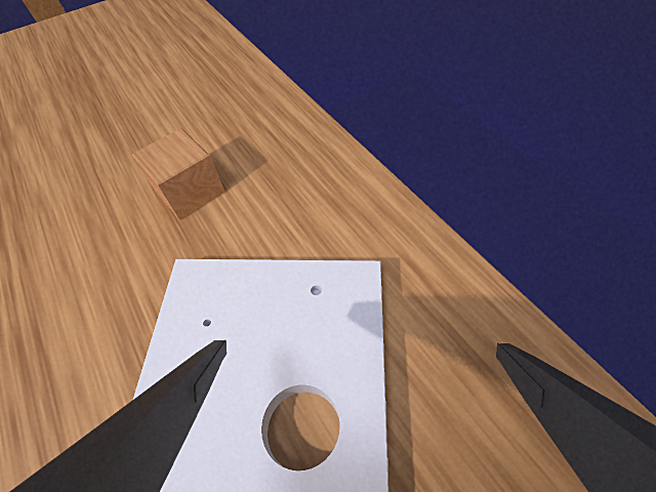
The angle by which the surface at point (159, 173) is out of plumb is 89 degrees.
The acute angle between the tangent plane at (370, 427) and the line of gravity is 90 degrees.
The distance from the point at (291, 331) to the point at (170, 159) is 148mm.
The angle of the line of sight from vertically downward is 34 degrees.
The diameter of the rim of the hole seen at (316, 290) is 7mm.
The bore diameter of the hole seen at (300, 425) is 39mm.
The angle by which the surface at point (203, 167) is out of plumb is 0 degrees.
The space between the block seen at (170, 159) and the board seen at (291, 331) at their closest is 45mm.
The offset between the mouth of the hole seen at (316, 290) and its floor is 6mm.
